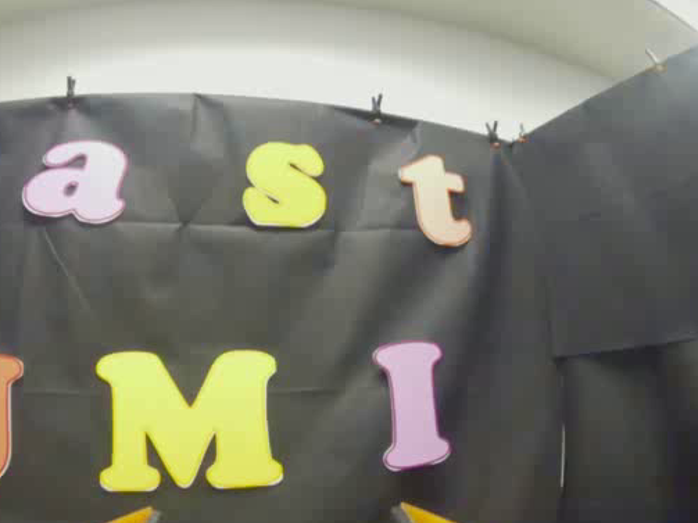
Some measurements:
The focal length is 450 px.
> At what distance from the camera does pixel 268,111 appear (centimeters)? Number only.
110.5
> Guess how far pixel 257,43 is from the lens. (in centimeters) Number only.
134.2
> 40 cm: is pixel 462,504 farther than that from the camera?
Yes
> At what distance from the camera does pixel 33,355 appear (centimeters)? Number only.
66.1
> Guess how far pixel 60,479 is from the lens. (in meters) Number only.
0.581
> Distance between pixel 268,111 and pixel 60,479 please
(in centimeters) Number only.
108.1
